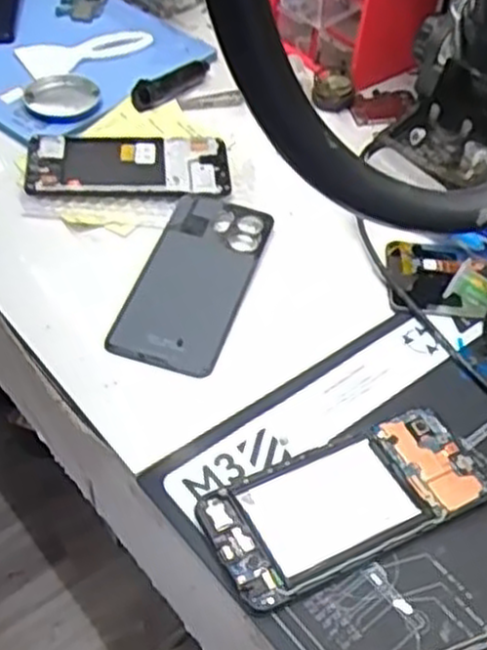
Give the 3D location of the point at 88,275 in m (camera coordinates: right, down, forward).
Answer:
(-0.209, -0.066, 1.051)

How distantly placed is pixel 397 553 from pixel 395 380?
122 millimetres

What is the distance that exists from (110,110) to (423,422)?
0.375 meters

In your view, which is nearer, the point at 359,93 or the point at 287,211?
the point at 287,211

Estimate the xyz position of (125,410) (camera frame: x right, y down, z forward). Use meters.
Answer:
(-0.174, 0.125, 1.140)

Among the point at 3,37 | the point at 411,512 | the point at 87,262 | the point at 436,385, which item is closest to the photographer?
the point at 411,512

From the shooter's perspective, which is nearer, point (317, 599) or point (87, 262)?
point (317, 599)

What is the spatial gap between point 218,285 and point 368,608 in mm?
236

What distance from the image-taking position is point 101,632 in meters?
1.146

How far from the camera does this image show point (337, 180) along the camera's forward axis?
0.270m

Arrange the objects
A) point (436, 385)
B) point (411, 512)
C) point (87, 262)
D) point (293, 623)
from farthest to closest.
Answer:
1. point (87, 262)
2. point (436, 385)
3. point (411, 512)
4. point (293, 623)

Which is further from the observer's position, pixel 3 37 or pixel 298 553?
pixel 3 37

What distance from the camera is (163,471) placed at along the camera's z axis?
0.441 meters

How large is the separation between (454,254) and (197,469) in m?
0.264

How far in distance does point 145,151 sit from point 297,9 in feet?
0.634

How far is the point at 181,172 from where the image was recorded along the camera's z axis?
0.613m

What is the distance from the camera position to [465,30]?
1.936ft

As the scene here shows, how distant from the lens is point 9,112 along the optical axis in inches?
25.81

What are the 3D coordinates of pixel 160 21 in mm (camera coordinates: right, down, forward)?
(-81, -294, 777)

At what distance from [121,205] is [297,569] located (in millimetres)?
310

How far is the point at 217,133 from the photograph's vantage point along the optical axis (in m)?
0.665

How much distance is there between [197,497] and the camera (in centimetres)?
43.1

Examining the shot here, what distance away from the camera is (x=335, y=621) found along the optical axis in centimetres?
39.4
